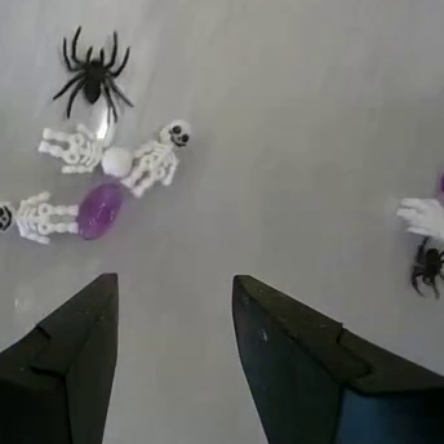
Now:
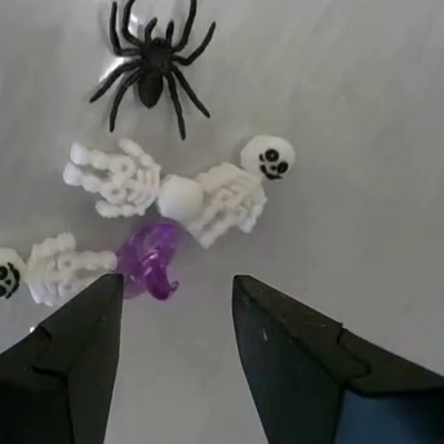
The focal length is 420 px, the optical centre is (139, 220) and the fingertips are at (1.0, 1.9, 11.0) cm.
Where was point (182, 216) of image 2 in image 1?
[119, 173]
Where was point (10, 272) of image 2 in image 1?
[5, 212]
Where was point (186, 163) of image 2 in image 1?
[120, 139]
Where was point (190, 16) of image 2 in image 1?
[114, 45]
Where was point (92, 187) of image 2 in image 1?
[56, 153]
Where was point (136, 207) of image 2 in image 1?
[87, 167]
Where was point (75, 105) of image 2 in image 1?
[42, 102]
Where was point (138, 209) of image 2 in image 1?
[88, 168]
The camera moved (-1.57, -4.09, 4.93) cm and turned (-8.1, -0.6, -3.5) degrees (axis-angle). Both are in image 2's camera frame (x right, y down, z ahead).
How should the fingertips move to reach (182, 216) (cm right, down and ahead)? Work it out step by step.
In image 1: (119, 173)
Lens distortion: small
Without the rotation = (119, 173) rotated by (8.1, 0.6, 3.5) degrees = (128, 111)
Parallax in y = 111 - 216 = -105 px
Pixels from centre = 111 - 220 = -109 px
Depth = (focal length * move down - pixels from centre * move ahead) / parallax = (420 * (-4.09) - (-109) * 4.93) / (-105) = (-1717.8 - (-537.37)) / (-105) = -1180.43 / (-105) = 11.2 cm
Right of the camera = (x - centre x) * depth / focal length = (182 - 139) * 11.2 / 420 = 1.1 cm
Down from the camera = (y - centre y) * depth / focal length = (216 - 220) * 11.2 / 420 = -0.1 cm
Offset = (right, down, depth) - fingertips = (1.1, -0.1, 11.2) - (1.0, 1.9, 11.0) = (0.1, -2.0, 0.2) cm
If I closed now, would that point be between the fingertips? no
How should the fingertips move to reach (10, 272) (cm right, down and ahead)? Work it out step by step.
In image 1: (5, 212)
Lens distortion: small
Without the rotation = (5, 212) rotated by (8.1, 0.6, 3.5) degrees = (11, 144)
Parallax in y = 144 - 272 = -128 px
Pixels from centre = 144 - 220 = -76 px
Depth = (focal length * move down - pixels from centre * move ahead) / parallax = (420 * (-4.09) - (-76) * 4.93) / (-128) = (-1717.8 - (-374.68)) / (-128) = -1343.12 / (-128) = 10.5 cm
Right of the camera = (x - centre x) * depth / focal length = (10 - 139) * 10.5 / 420 = -3.2 cm
Down from the camera = (y - centre y) * depth / focal length = (272 - 220) * 10.5 / 420 = 1.3 cm
Offset = (right, down, depth) - fingertips = (-3.2, 1.3, 10.5) - (1.0, 1.9, 11.0) = (-4.2, -0.6, -0.5) cm
If I closed now, would that point be between the fingertips? maybe
